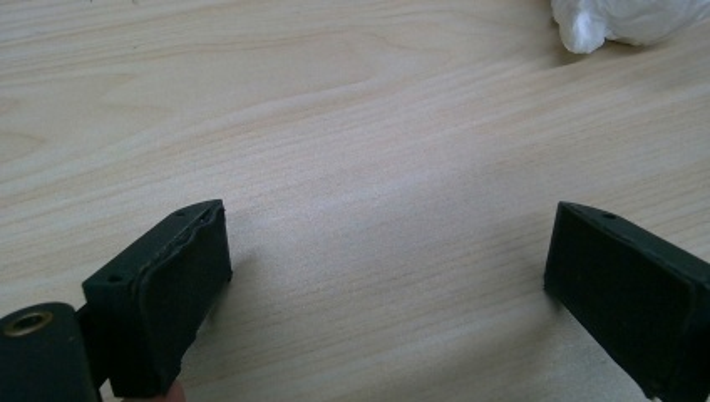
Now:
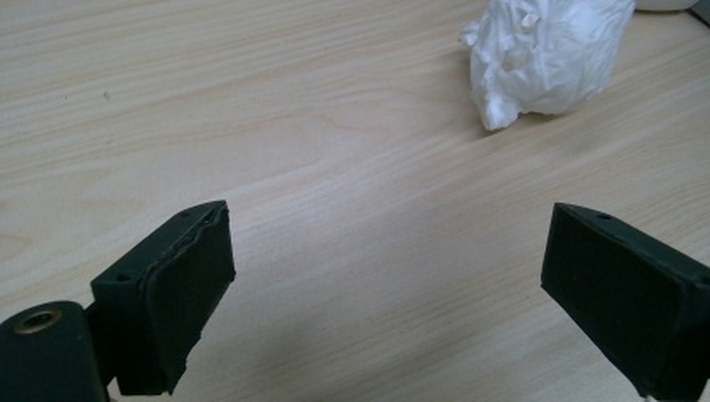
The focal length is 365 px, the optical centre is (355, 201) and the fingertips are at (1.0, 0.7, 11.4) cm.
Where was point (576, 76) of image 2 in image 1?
out of view
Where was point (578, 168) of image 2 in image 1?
[674, 104]
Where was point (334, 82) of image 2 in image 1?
[388, 2]
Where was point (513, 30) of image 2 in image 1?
out of view
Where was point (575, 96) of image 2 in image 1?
[685, 11]
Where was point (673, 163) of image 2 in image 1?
out of view
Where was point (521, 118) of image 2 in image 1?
[606, 45]
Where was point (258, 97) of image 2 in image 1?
[303, 12]
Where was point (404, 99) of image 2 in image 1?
[468, 22]
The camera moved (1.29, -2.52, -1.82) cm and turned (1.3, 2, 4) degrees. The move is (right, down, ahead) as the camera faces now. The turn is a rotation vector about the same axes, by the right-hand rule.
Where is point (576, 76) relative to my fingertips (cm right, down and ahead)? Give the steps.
Same point in image 1: out of view, so can't triangulate
Estimated depth ≈ 13.3 cm
Right of the camera ≈ 8.2 cm
Down from the camera ≈ -4.6 cm
Offset = (right, down, depth) - fingertips = (8.2, -4.6, 13.3) - (1.0, 0.7, 11.4) = (7.2, -5.3, 1.9) cm
Between the fingers? no
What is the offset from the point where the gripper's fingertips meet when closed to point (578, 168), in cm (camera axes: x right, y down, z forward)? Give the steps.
Same point in image 1: (674, 104)
Lens distortion: small
Without the rotation = (674, 104) rotated by (-1.3, -2, -4) degrees = (643, 95)
Shift in y = 95 - 168 = -73 px
Pixels from centre = 95 - 201 = -106 px
Depth = (focal length × move down - pixels from centre × move ahead) / shift = (365 × (-2.52) - (-106) × (-1.82)) / (-73) = (-919.8 - 192.92) / (-73) = -1112.72 / (-73) = 15.2 cm
Right of the camera = (x - centre x) × depth / focal length = (578 - 355) × 15.2 / 365 = 9.3 cm
Down from the camera = (y - centre y) × depth / focal length = (168 - 201) × 15.2 / 365 = -1.4 cm
Offset = (right, down, depth) - fingertips = (9.3, -1.4, 15.2) - (1.0, 0.7, 11.4) = (8.3, -2.1, 3.8) cm
Between the fingers? no
